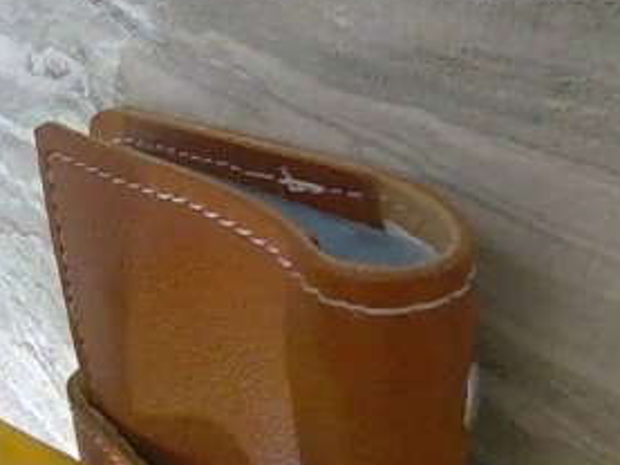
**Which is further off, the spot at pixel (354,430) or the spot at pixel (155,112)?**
The spot at pixel (155,112).

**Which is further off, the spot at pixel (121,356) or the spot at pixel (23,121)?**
The spot at pixel (23,121).

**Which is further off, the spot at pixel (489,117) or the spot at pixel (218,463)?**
The spot at pixel (218,463).

